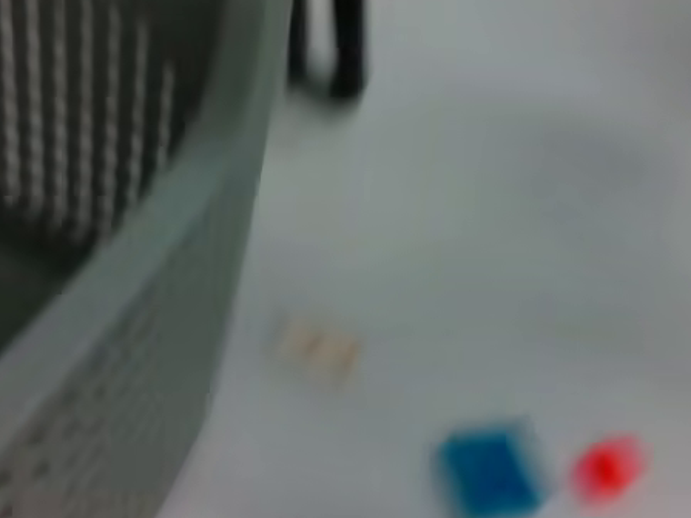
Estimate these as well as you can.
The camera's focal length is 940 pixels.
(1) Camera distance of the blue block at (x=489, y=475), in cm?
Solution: About 35.3cm from the camera.
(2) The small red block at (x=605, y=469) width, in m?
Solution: Somewhere near 0.024m.
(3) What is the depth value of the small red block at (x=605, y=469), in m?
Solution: Somewhere near 0.371m.
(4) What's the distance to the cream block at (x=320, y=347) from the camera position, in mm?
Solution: The cream block at (x=320, y=347) sits about 385mm away.
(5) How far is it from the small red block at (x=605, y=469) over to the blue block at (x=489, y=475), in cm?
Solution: That's roughly 5.1cm.
